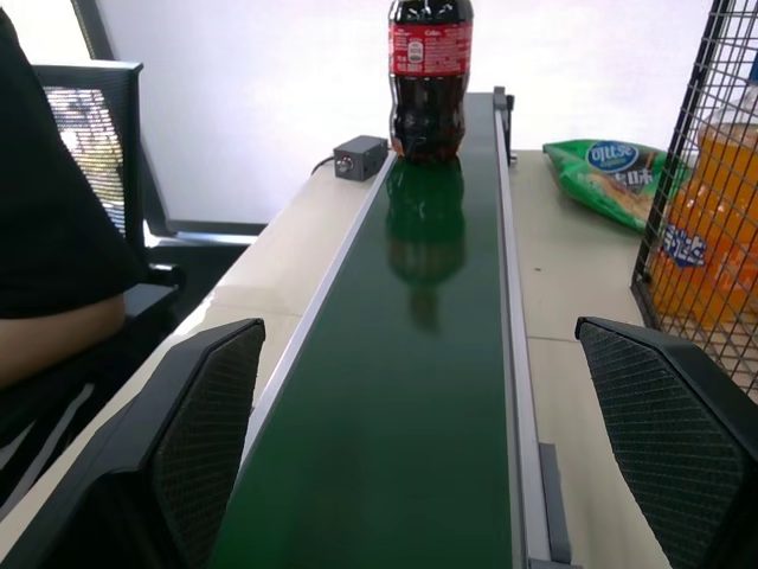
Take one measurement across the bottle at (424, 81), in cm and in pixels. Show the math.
Physical span ≈ 5.7 cm
Edge pixels: (390, 81), (468, 81)
Span in the image = 468 - 390 = 78 px
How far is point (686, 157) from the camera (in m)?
0.27
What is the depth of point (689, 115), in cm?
26.7
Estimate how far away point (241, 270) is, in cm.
40.0
